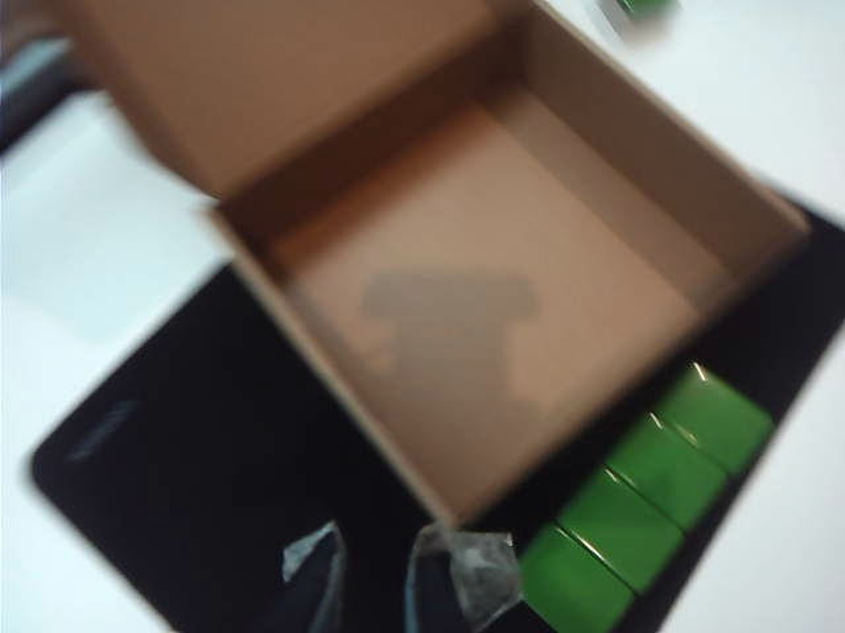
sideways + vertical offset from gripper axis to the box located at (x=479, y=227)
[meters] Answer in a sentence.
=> Shift 0.033 metres right and 0.040 metres down.
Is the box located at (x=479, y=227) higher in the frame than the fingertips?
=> Yes.
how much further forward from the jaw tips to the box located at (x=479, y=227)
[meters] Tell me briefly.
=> 0.257 metres.
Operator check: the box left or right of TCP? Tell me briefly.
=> Right, as far as I can tell.
